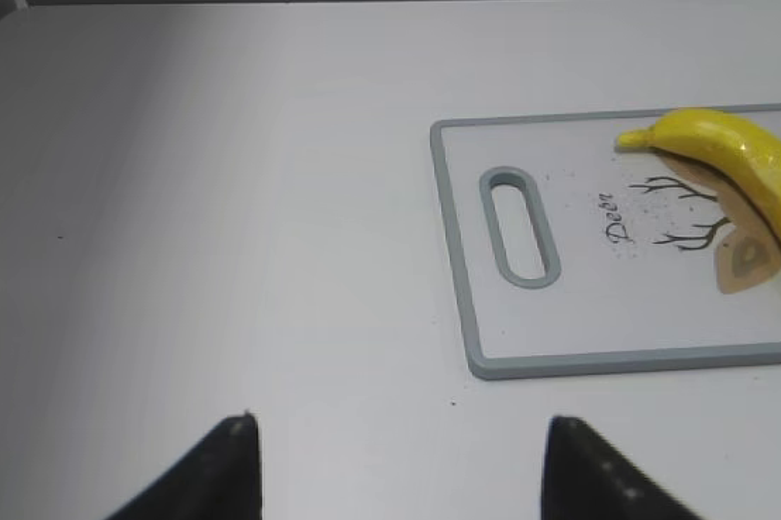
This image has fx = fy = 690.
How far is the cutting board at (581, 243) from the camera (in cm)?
44.8
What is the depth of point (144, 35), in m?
0.62
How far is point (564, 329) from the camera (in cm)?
40.8
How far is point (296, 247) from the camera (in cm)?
45.7
